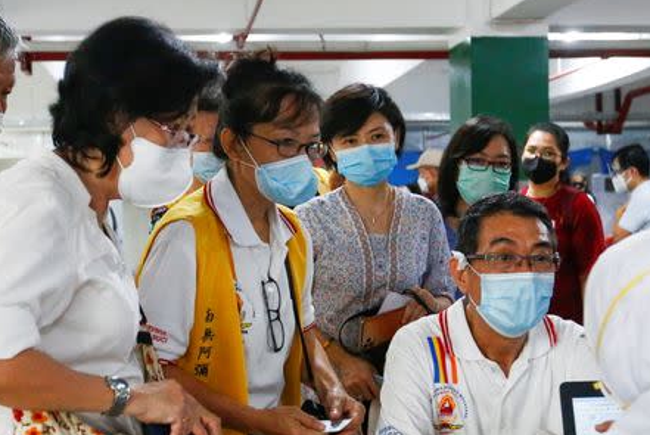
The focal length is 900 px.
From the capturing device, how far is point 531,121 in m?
6.83

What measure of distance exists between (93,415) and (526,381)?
100cm

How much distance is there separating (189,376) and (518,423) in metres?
0.72

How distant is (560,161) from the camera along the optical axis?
12.3ft

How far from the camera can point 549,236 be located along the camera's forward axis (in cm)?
209

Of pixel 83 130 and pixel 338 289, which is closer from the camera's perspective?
pixel 83 130

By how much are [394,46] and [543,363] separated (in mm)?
7289

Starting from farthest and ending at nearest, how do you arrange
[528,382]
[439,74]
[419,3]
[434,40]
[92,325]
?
[439,74] → [434,40] → [419,3] → [528,382] → [92,325]

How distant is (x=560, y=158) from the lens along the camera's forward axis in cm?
375

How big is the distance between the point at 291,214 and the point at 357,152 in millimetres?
517

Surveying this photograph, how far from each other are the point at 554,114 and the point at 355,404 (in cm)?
1261

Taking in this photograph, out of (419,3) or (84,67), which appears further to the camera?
(419,3)

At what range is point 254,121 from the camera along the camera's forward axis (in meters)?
2.13

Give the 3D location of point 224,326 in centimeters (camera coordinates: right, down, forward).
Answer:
(-21, 23, 190)

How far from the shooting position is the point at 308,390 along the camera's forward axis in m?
2.45

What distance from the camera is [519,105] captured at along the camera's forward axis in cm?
678

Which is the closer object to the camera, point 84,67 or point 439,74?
point 84,67

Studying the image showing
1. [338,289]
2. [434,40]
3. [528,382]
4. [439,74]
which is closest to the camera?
[528,382]

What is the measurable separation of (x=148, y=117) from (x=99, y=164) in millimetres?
114

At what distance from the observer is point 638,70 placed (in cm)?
1042

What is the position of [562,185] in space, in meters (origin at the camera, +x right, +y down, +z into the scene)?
(0.98, -0.13, 3.76)

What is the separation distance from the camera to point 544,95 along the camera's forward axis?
685 cm

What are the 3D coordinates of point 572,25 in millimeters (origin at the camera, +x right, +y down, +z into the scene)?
(1928, -1488, 7163)
